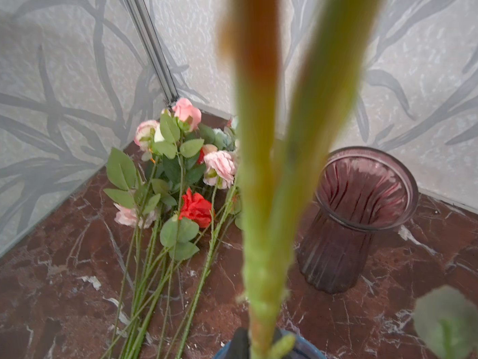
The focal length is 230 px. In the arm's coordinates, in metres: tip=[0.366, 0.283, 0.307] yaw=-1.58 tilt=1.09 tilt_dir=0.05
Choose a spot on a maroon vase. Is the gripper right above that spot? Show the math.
Maroon vase: at (365, 196)
Spot straight below the gripper: (251, 337)
Error right in the image: about 0.119 m
Error up in the image: about 0.147 m
Image right, in the arm's axes = (cos(yaw), sin(yaw)) = (cos(-1.58), sin(-1.58)) = (-0.009, -1.000)
Image up, in the arm's axes = (-sin(yaw), cos(yaw)) = (1.000, -0.009)
Move = error right * image right + error up * image up = 0.119 * (-0.009, -1.000) + 0.147 * (1.000, -0.009) = (0.146, -0.120) m
Goal = tip + move = (0.366, 0.283) + (0.146, -0.120) = (0.512, 0.163) m
Length of the move = sqrt(0.146^2 + (-0.120)^2) = 0.189 m
Lined up (within 0.02 m)? 0.189 >= 0.02, so no
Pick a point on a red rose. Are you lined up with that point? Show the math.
Red rose: at (195, 210)
Spot straight below the gripper: (251, 337)
Error right in the image: about -0.123 m
Error up in the image: about 0.216 m
Image right, in the arm's axes = (cos(yaw), sin(yaw)) = (cos(-1.58), sin(-1.58)) = (-0.009, -1.000)
Image up, in the arm's axes = (-sin(yaw), cos(yaw)) = (1.000, -0.009)
Move = error right * image right + error up * image up = -0.123 * (-0.009, -1.000) + 0.216 * (1.000, -0.009) = (0.217, 0.121) m
Goal = tip + move = (0.366, 0.283) + (0.217, 0.121) = (0.583, 0.404) m
Length of the move = sqrt(0.217^2 + 0.121^2) = 0.248 m
Lined up (within 0.02 m)? 0.248 >= 0.02, so no
